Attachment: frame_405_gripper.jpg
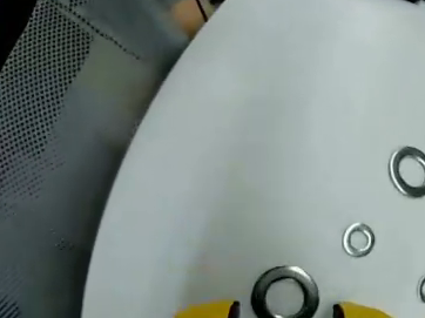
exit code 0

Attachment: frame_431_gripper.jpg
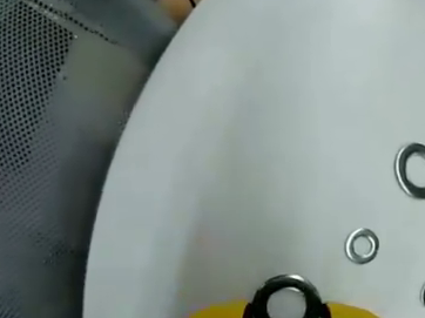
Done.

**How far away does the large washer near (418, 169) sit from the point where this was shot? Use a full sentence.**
The picture puts the large washer near (418, 169) at a depth of 0.108 m.

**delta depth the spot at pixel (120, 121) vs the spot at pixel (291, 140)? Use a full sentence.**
The range offset of the spot at pixel (120, 121) beyond the spot at pixel (291, 140) is 0.058 m.

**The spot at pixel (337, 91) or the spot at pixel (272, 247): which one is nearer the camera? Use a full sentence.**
In the comparison between the spot at pixel (337, 91) and the spot at pixel (272, 247), the closer to the camera is the spot at pixel (272, 247).

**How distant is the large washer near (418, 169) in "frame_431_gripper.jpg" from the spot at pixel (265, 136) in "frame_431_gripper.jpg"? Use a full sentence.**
The spot at pixel (265, 136) in "frame_431_gripper.jpg" and the large washer near (418, 169) in "frame_431_gripper.jpg" sit about 0.094 m from each other.

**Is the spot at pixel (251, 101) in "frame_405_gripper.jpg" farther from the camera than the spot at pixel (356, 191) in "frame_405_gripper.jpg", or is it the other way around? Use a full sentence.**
Seen from the camera, of the spot at pixel (251, 101) in "frame_405_gripper.jpg" and the spot at pixel (356, 191) in "frame_405_gripper.jpg" the further one is the spot at pixel (251, 101) in "frame_405_gripper.jpg".

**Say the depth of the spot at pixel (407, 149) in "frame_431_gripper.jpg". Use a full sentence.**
The spot at pixel (407, 149) in "frame_431_gripper.jpg" appears at a camera distance of 0.113 m.

